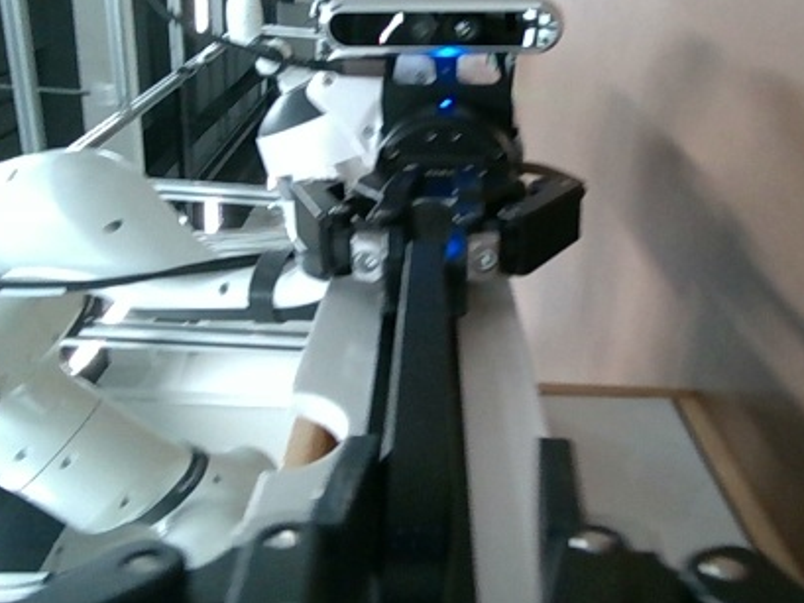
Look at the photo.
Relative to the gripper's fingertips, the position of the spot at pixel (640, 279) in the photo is higher.
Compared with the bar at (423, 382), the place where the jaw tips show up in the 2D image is lower.
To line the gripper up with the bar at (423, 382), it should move 0.010 meters left and 0.017 meters up.
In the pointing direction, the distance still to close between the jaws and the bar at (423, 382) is 0.015 meters.
